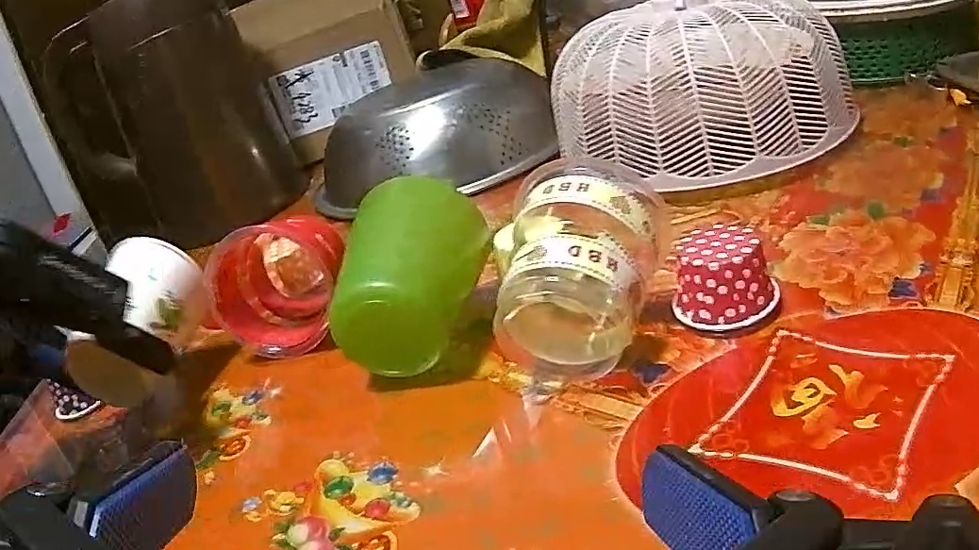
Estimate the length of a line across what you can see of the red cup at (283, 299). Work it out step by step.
Actual size ≈ 7.8 cm
Edge pixels: (266, 222), (296, 356)
Size in the image = sqrt((296 - 266)^2 + (356 - 222)^2) = 137 px
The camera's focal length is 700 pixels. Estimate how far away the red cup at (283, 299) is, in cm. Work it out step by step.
Distance = focal length * actual size / size in the image = 700 * 7.8 / 137 = 39.9 cm
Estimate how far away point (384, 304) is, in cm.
31.0
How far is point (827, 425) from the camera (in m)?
0.219
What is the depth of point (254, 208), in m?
0.660
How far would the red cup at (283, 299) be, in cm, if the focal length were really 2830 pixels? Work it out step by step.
Distance = focal length * actual size / size in the image = 2830 * 7.8 / 137 = 161.1 cm
